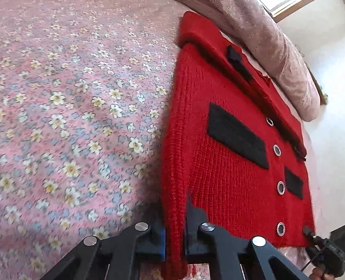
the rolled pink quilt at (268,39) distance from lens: 0.390 meters
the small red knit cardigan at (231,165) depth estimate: 0.158 meters
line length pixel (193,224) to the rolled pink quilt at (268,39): 0.568 meters
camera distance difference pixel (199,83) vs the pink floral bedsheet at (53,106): 0.094 meters
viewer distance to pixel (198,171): 0.131 meters
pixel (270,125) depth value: 0.280 meters
